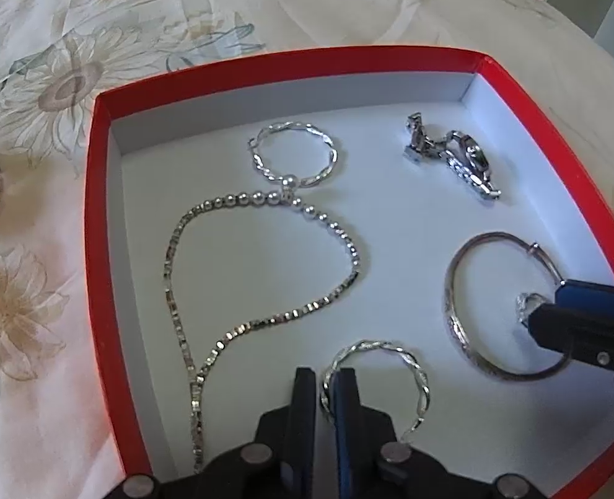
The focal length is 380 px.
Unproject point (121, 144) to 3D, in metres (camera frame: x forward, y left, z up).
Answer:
(0.159, 0.087, 0.050)

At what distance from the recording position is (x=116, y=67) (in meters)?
0.209

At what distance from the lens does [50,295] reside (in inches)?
5.35

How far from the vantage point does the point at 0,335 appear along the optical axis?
123mm

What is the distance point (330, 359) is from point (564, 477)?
0.114m

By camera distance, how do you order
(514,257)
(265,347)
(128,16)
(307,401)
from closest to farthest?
(307,401) < (265,347) < (514,257) < (128,16)

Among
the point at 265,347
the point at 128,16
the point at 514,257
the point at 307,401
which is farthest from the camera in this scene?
the point at 128,16

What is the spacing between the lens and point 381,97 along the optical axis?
193mm

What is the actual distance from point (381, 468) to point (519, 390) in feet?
0.296

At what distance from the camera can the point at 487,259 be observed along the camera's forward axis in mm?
157

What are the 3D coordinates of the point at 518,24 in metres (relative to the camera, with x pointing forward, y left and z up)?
(0.272, -0.194, 0.217)

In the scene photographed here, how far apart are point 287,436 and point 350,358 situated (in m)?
0.053

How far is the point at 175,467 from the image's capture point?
0.348 feet

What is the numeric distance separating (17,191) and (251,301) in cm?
14.4

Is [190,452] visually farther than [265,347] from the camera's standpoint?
No

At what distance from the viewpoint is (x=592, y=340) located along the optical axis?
0.101 m

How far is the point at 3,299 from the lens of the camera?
0.425ft

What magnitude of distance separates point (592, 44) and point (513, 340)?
0.391 meters

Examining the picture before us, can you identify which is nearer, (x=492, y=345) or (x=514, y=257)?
(x=492, y=345)

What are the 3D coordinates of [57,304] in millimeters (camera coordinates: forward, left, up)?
(135, 106, -21)

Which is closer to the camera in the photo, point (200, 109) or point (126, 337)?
point (126, 337)

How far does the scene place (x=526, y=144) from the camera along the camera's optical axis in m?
0.176

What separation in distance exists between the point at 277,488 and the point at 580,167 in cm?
18.4
